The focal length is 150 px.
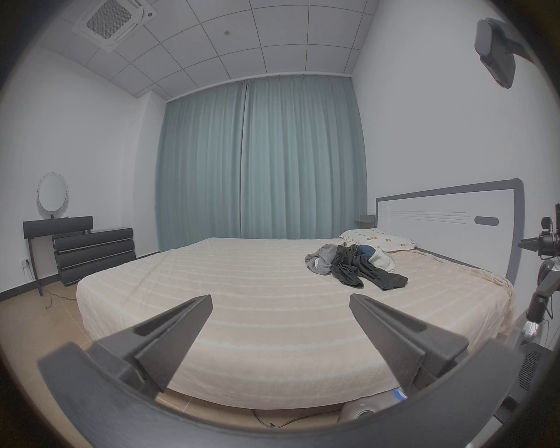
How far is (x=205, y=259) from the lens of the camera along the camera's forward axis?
0.898m

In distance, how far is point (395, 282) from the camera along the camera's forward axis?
498 millimetres

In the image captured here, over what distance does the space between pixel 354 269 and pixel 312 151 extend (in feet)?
5.482

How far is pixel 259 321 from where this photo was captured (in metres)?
0.372

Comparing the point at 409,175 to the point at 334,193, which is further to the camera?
the point at 334,193

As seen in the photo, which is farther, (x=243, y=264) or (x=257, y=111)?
(x=257, y=111)

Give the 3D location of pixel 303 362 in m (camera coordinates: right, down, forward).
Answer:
(0.049, 0.289, 0.243)

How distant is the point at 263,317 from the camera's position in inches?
15.44

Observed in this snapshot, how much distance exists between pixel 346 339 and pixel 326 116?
238.6 cm

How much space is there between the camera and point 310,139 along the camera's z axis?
1.839 metres

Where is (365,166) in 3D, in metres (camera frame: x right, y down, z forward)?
(1.167, -0.782, 1.815)

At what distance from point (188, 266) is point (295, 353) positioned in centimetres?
73.8

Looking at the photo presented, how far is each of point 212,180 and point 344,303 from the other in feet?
6.972

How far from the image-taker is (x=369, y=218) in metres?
1.717

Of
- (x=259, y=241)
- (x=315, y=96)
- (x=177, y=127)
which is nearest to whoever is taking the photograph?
(x=259, y=241)

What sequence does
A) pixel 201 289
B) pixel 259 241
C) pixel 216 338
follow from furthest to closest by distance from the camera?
pixel 259 241 > pixel 201 289 > pixel 216 338

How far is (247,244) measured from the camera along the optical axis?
1.398 meters

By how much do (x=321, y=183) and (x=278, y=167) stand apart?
58.4 centimetres

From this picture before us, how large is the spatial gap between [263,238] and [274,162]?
101.6 centimetres

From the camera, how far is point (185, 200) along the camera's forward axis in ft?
6.732

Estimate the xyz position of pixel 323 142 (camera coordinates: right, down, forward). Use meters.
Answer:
(0.582, -1.085, 1.834)

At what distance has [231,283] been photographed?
0.595 meters

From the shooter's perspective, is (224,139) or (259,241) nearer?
(259,241)
